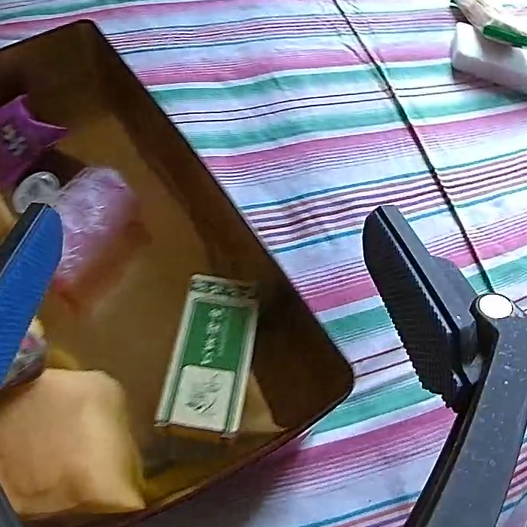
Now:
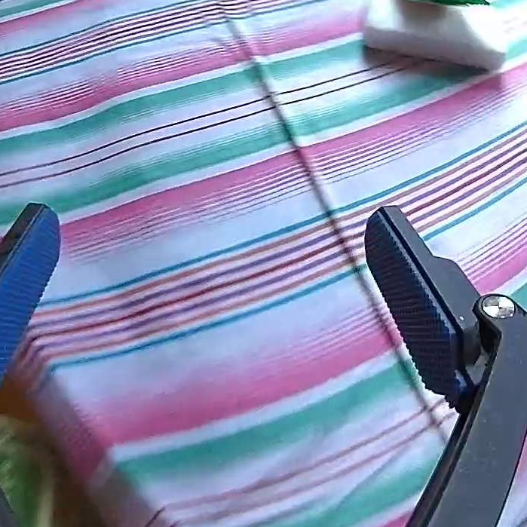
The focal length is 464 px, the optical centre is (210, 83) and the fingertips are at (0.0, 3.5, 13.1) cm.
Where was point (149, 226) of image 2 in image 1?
[304, 162]
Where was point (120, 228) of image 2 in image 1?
[281, 161]
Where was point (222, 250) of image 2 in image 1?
[358, 183]
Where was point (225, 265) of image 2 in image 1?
[361, 193]
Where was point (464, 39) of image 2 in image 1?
[525, 72]
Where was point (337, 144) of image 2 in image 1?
[437, 128]
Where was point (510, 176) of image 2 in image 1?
out of view
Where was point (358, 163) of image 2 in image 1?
[450, 142]
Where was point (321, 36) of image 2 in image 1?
[422, 56]
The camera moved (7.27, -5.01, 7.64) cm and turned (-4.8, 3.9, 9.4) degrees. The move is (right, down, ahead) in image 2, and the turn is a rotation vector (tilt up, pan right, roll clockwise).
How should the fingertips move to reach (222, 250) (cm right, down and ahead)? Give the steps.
In image 1: (358, 183)
Lens distortion: small
With the camera's turn undone = (358, 183) rotated by (4.8, -3.9, -9.4) degrees = (333, 120)
Disparity in y = 120 - 250 = -130 px
Pixels from centre = 120 - 83 = 37 px
Depth = (focal length * move down - pixels from centre * move ahead) / disparity = (464 * (-5.01) - 37 * 7.64) / (-130) = (-2324.64 - 282.68) / (-130) = -2607.32 / (-130) = 20.1 cm
Right of the camera ~ 0.5 cm
Down from the camera ~ 7.5 cm
Offset = (right, down, depth) - fingertips = (0.5, 7.5, 20.1) - (0.0, 3.5, 13.1) = (0.5, 4.0, 7.0) cm
If I closed now, would that point be between the fingertips? no
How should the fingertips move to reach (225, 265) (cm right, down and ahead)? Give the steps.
In image 1: (361, 193)
Lens distortion: large, but it mostly cancels out here
With the camera's turn undone = (361, 193) rotated by (4.8, -3.9, -9.4) degrees = (337, 128)
Disparity in y = 128 - 265 = -137 px
Pixels from centre = 128 - 83 = 45 px
Depth = (focal length * move down - pixels from centre * move ahead) / disparity = (464 * (-5.01) - 45 * 7.64) / (-137) = (-2324.64 - 343.8) / (-137) = -2668.44 / (-137) = 19.5 cm
Right of the camera ~ 0.6 cm
Down from the camera ~ 8.0 cm
Offset = (right, down, depth) - fingertips = (0.6, 8.0, 19.5) - (0.0, 3.5, 13.1) = (0.6, 4.5, 6.4) cm
If I closed now, would that point be between the fingertips? no
